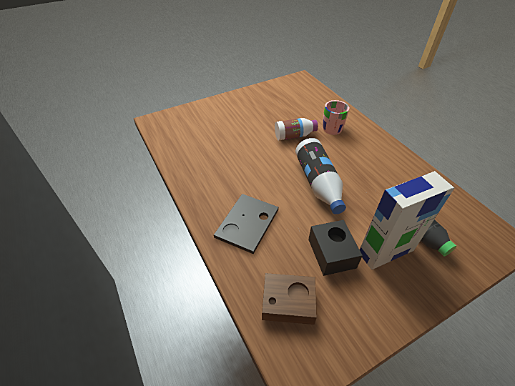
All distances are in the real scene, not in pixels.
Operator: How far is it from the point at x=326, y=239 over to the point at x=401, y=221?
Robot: 143 millimeters
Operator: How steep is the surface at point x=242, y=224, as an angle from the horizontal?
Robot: 0 deg
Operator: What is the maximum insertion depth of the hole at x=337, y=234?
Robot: 25 millimeters
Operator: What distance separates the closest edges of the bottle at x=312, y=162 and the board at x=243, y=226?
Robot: 83 millimeters
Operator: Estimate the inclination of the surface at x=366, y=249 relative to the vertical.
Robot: 0 deg
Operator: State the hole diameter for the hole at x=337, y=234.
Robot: 34 millimeters
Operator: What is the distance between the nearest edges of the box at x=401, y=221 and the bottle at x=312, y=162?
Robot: 85 millimeters
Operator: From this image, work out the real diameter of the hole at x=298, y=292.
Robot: 36 millimeters
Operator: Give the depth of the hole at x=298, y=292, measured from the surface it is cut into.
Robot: 8 millimeters
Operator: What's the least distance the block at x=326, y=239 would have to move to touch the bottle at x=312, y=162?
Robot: 35 millimeters
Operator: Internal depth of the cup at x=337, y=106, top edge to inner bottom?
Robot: 66 millimeters
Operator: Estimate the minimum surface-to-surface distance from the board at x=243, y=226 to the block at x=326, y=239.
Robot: 85 millimeters
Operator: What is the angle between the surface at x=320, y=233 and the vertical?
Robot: 90 deg
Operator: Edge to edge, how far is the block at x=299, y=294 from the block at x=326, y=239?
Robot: 27 millimeters
